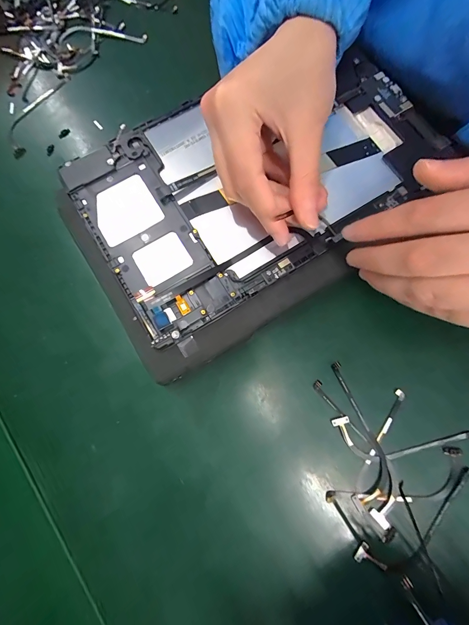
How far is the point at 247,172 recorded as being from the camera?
16.4cm

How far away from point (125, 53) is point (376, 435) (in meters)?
0.371

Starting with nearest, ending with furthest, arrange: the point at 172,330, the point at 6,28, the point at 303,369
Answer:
1. the point at 172,330
2. the point at 303,369
3. the point at 6,28

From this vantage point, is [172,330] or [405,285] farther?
[172,330]

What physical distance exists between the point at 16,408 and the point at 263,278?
0.610 feet

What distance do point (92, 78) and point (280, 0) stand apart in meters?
0.186

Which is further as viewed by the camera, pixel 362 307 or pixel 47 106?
pixel 47 106

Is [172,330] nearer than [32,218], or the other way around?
[172,330]

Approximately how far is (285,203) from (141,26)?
23.8cm

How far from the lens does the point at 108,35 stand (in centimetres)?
26.8

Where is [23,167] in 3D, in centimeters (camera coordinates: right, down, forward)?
(-17.5, -12.0, 24.5)

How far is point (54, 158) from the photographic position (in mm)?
245

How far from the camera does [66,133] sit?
250 millimetres

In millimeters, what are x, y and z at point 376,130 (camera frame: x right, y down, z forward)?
(101, -130, 218)

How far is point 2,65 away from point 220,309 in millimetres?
302

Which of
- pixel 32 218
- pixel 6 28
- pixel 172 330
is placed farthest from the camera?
pixel 6 28

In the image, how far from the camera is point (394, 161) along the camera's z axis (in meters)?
0.213

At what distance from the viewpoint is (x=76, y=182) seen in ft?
0.686

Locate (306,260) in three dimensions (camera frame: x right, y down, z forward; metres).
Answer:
(0.046, -0.034, 0.199)

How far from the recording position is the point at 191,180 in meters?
0.209

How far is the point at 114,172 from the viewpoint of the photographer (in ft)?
0.696

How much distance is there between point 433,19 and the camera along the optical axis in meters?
0.191

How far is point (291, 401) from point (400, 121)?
21.2cm
